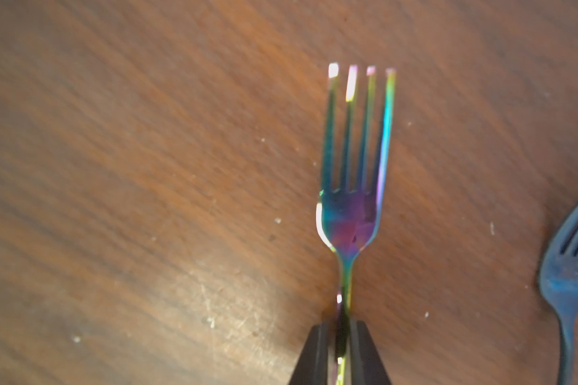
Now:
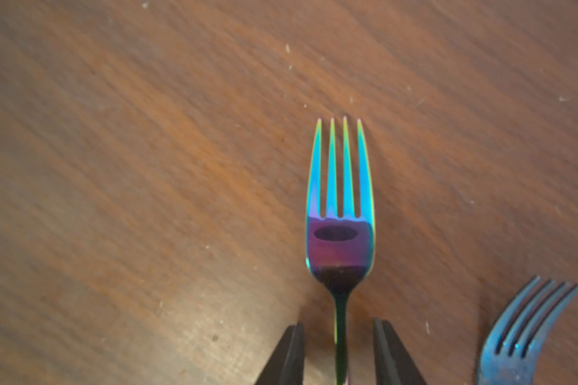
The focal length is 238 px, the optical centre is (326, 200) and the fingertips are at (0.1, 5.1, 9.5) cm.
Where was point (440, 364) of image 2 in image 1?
[502, 265]
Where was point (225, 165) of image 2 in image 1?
[282, 47]
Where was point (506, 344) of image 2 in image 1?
[572, 245]
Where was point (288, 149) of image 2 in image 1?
[351, 30]
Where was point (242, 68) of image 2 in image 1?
out of view
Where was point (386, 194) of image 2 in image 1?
[456, 84]
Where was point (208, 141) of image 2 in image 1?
[262, 18]
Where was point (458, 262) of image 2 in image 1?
[528, 160]
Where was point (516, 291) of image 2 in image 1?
out of view
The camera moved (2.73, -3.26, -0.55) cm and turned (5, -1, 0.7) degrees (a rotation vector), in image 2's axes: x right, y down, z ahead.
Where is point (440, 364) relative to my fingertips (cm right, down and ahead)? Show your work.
Same point in image 1: (502, 265)
Lens distortion: small, but non-square pixels can throw off triangulation
Depth ≈ 10.1 cm
Right of the camera ≈ 4.8 cm
Down from the camera ≈ 6.5 cm
Offset = (right, down, depth) − fingertips = (4.8, 6.5, 10.1) − (0.1, 5.1, 9.5) = (4.7, 1.4, 0.6) cm
Would closing now pinch that exact spot? maybe
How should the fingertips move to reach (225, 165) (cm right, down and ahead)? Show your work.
Same point in image 1: (282, 47)
Lens distortion: small
Corrected for the turn = (282, 47) rotated by (-5, 1, -0.7) degrees = (287, 76)
Shift in y = 76 − 165 = -89 px
Pixels from centre = 76 − 200 = -124 px
Depth = (focal length × move down − pixels from centre × move ahead) / shift = (238 × (-3.26) − (-124) × (-0.55)) / (-89) = (-775.88 − 68.2) / (-89) = -844.08 / (-89) = 9.5 cm
Right of the camera = (x − centre x) × depth / focal length = (225 − 326) × 9.5 / 238 = -4.0 cm
Down from the camera = (y − centre y) × depth / focal length = (165 − 200) × 9.5 / 238 = -1.4 cm
Offset = (right, down, depth) − fingertips = (-4.0, -1.4, 9.5) − (0.1, 5.1, 9.5) = (-4.1, -6.5, 0.0) cm
Would closing now pinch that exact spot? no
